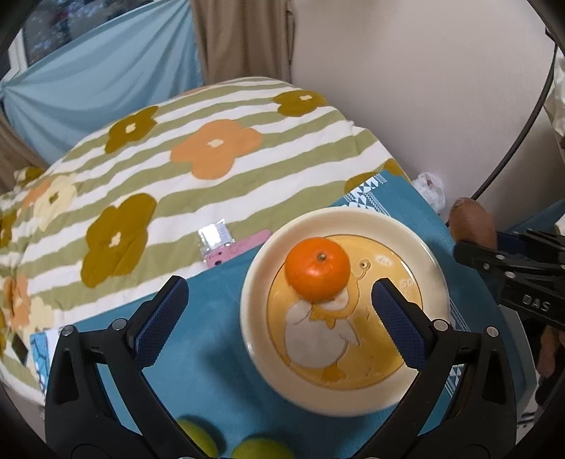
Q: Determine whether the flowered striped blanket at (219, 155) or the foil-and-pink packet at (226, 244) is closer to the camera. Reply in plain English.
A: The foil-and-pink packet.
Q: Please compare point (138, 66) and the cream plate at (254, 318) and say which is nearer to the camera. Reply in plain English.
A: Should be the cream plate at (254, 318).
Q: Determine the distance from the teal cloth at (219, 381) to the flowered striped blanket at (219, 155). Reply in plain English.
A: Around 573 mm, point to point.
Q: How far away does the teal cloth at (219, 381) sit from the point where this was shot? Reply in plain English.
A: Roughly 150 mm from the viewpoint.
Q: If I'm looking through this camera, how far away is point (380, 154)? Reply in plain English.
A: I'd estimate 569 mm.
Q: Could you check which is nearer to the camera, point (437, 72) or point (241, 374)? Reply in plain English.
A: Looks like point (241, 374).
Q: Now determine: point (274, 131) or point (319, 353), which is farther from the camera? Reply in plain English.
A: Point (274, 131), I'd say.
